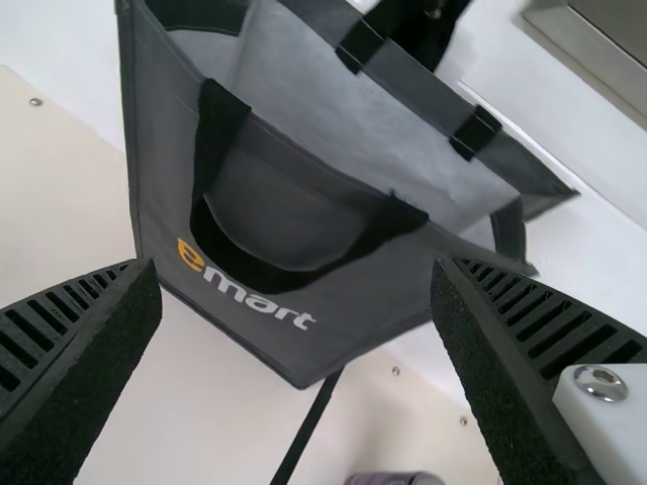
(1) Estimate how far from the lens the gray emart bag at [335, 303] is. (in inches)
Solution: 12.8 in
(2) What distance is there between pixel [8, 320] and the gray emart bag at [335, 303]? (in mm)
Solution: 259 mm
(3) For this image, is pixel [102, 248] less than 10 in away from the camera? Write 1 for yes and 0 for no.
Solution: 0
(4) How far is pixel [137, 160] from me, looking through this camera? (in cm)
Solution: 32.0 cm
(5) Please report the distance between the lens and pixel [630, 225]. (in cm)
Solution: 34.0 cm
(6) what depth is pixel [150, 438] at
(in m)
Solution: 0.457 m
